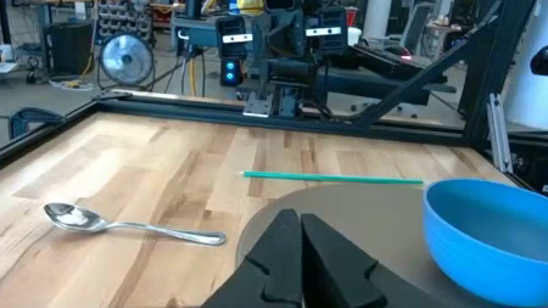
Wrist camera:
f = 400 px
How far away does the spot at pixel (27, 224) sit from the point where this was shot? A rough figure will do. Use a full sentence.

In camera coordinates, the spot at pixel (27, 224) has a depth of 377 millimetres.

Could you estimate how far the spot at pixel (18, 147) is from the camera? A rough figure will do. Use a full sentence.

From where the picture was taken, the spot at pixel (18, 147) is about 492 millimetres away.

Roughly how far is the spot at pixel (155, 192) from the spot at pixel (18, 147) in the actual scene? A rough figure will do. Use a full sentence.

A straight line from the spot at pixel (155, 192) to the spot at pixel (18, 147) would be 195 millimetres long.

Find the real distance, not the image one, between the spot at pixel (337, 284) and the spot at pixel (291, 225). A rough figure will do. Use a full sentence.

A string stretched from the spot at pixel (337, 284) to the spot at pixel (291, 225) would measure 29 millimetres.

